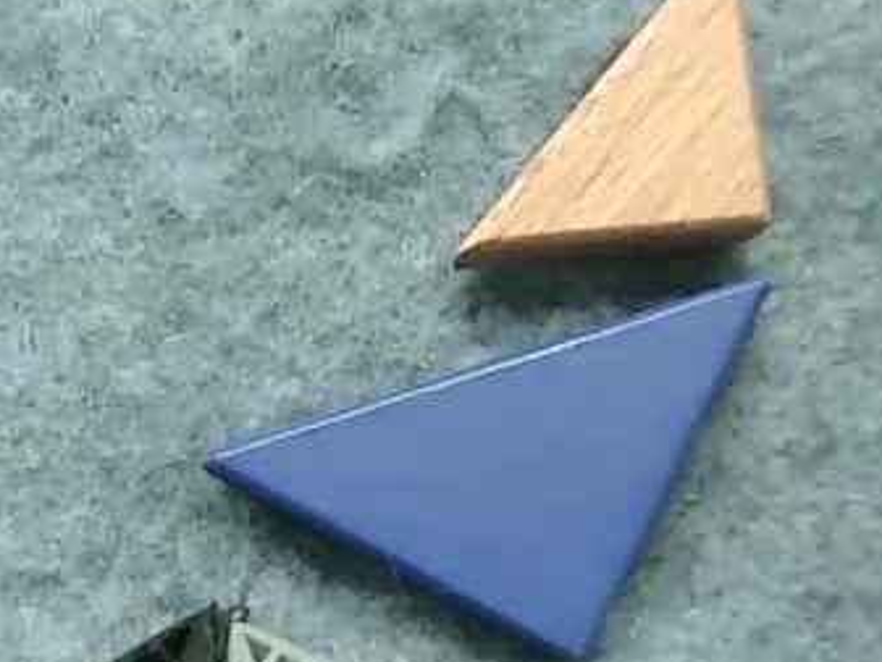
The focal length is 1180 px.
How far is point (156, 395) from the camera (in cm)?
14.3
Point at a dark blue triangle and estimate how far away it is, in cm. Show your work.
Position in the image: (505, 474)
Opposite edges: (484, 366), (579, 658)
Apparent size = √((579 - 484)² + (658 - 366)²) = 307 px
Physical size ≈ 3.3 cm
Distance = focal length · physical size / apparent size = 1180 · 3.3 / 307 = 12.7 cm
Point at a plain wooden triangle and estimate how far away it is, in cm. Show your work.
Position in the image: (647, 130)
Opposite edges: (588, 92), (755, 233)
Apparent size = √((755 - 588)² + (233 - 92)²) = 219 px
Physical size ≈ 2.4 cm
Distance = focal length · physical size / apparent size = 1180 · 2.4 / 219 = 12.9 cm
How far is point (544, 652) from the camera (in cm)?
13.3
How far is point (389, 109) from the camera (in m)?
0.144
